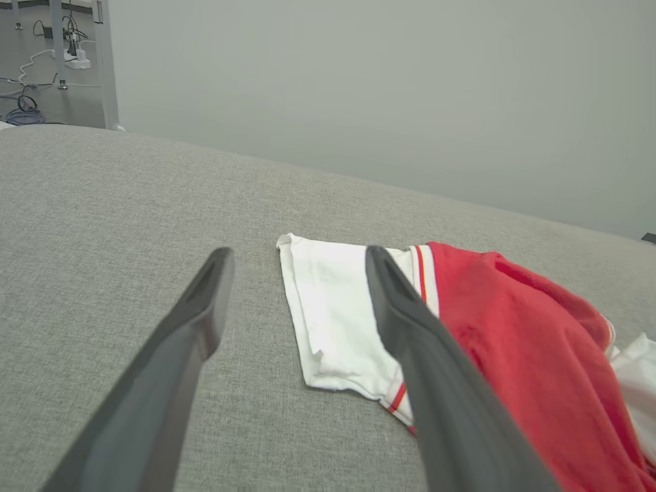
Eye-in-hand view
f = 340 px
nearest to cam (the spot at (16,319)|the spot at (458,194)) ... the spot at (16,319)
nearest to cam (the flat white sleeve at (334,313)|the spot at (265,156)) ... the flat white sleeve at (334,313)
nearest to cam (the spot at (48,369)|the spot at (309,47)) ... the spot at (48,369)
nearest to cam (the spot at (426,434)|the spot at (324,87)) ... the spot at (426,434)
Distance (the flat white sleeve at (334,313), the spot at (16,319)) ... 7.6 in
